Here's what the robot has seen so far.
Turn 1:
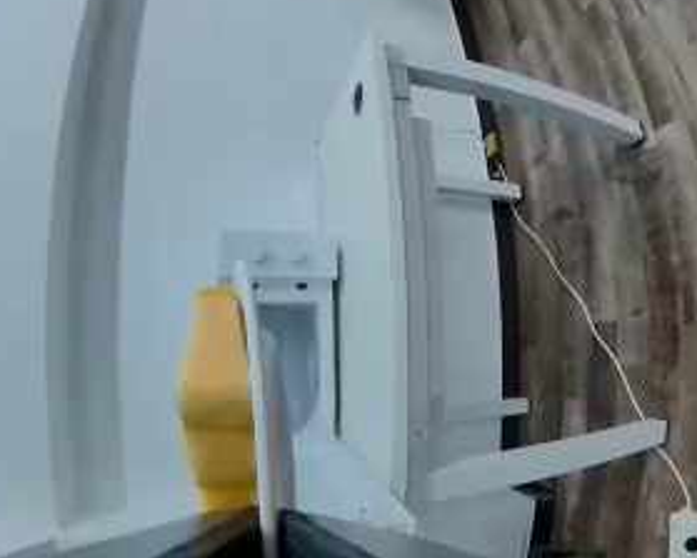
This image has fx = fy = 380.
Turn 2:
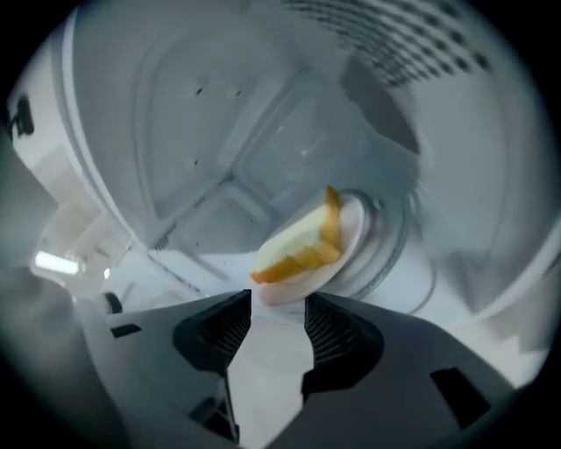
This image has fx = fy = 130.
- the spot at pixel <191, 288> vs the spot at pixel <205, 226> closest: the spot at pixel <191, 288>
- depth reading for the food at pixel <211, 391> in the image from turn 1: 9.6 cm
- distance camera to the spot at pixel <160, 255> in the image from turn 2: 16.0 cm
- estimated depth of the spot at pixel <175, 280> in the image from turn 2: 16.8 cm
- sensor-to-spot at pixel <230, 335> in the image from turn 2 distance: 6.5 cm
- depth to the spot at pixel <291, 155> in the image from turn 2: 25.5 cm
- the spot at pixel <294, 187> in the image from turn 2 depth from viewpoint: 29.5 cm
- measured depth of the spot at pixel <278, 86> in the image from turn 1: 119.3 cm
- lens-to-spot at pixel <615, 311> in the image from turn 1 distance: 96.2 cm
